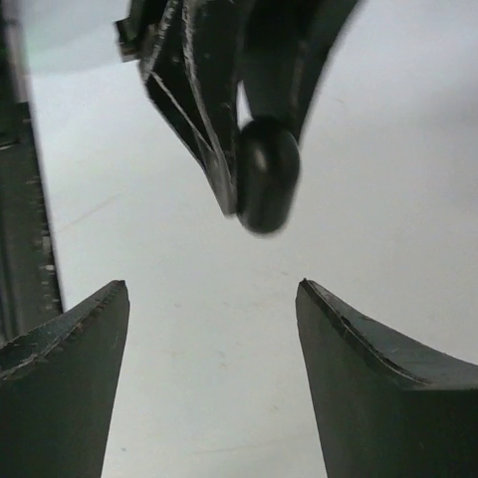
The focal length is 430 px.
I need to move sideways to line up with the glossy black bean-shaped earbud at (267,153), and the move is 0.023 m to the right.
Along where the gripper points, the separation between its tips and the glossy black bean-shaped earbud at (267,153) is 0.064 m.
